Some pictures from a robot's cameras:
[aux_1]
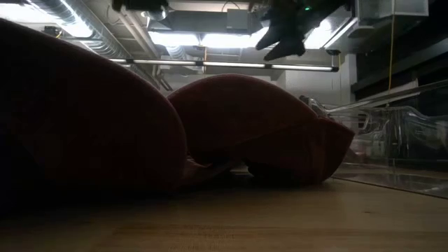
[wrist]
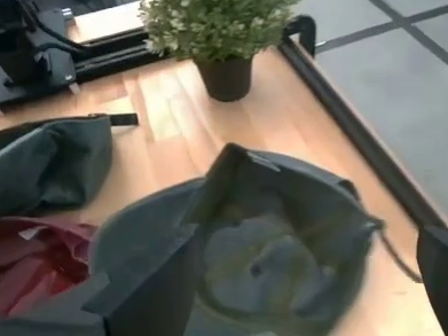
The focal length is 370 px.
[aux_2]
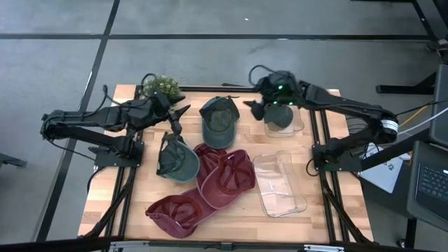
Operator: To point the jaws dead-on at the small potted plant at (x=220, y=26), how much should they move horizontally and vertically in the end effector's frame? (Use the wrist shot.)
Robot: left 67 mm, then up 73 mm
